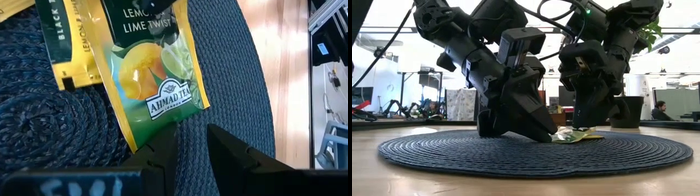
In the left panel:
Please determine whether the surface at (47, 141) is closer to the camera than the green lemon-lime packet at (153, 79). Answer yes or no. yes
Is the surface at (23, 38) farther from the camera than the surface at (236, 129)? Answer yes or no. no
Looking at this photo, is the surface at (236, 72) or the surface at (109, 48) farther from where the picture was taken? the surface at (236, 72)
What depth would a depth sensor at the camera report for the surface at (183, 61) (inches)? approximately 4 in
